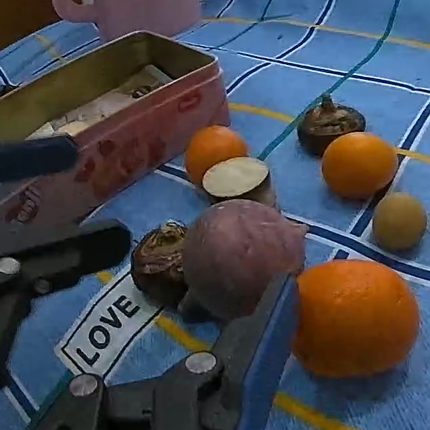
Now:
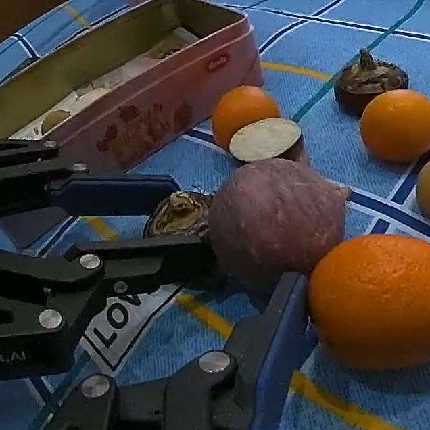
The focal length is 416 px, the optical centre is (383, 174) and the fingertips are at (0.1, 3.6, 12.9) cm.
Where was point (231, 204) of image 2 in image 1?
[205, 241]
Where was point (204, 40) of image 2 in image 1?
[178, 81]
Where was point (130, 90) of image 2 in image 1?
[107, 126]
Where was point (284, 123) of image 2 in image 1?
[252, 162]
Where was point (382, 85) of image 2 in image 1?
[341, 127]
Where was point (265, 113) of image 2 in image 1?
[235, 152]
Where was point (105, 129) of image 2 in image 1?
[84, 161]
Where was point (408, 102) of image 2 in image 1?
[365, 143]
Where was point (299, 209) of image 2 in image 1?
[267, 246]
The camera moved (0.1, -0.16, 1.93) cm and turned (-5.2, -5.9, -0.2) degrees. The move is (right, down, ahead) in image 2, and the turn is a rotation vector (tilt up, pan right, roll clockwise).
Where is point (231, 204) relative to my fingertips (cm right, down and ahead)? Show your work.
Same point in image 1: (205, 241)
Lens distortion: too large to triangulate
Depth: about 12.6 cm
Right of the camera: about -4.8 cm
Down from the camera: about 0.9 cm
Offset = (right, down, depth) - fingertips = (-4.8, 0.9, 12.6) - (0.1, 3.6, 12.9) = (-4.9, -2.7, -0.3) cm
Would closing now pinch that exact spot? no
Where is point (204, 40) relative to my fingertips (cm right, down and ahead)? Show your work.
Same point in image 1: (178, 81)
Lens distortion: too large to triangulate
Depth: about 21.5 cm
Right of the camera: about -10.3 cm
Down from the camera: about -7.7 cm
Offset = (right, down, depth) - fingertips = (-10.3, -7.7, 21.5) - (0.1, 3.6, 12.9) = (-10.4, -11.3, 8.6) cm
Would closing now pinch that exact spot? no
